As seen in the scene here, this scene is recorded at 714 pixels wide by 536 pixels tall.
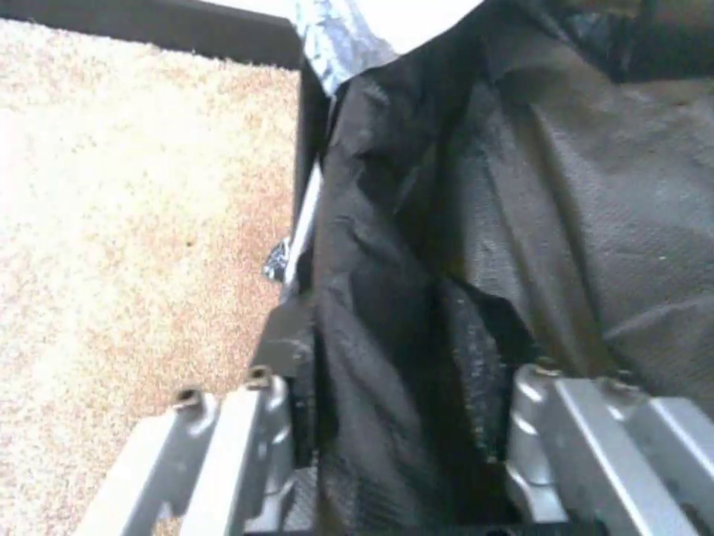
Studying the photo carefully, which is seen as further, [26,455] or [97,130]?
[97,130]

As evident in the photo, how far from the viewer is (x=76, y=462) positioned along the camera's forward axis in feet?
0.99

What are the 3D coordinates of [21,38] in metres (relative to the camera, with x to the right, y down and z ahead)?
(-0.376, -0.196, 0.399)

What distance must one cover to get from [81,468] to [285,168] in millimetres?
295

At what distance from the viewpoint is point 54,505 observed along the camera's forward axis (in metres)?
0.29

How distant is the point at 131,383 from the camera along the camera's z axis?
33.1 cm

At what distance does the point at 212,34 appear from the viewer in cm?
43.3

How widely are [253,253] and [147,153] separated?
0.14 meters

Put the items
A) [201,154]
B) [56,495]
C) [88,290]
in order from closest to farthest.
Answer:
[56,495] → [88,290] → [201,154]

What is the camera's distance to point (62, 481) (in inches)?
11.67

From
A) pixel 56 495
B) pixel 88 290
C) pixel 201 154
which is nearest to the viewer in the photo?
pixel 56 495

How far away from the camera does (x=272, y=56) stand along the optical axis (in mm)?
460

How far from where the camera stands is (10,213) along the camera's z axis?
0.35 metres

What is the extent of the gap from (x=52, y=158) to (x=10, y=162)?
36mm

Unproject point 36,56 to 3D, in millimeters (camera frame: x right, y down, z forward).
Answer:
(-358, -180, 397)

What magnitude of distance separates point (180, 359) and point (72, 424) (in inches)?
3.64

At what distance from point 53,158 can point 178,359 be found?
0.21 m

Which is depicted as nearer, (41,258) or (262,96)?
(41,258)

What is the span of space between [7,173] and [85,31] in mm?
153

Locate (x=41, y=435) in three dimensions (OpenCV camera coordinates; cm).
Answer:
(-26.9, 10.3, 30.2)

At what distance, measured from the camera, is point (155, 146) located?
0.40 metres

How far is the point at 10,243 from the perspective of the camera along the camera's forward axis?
33.9 cm
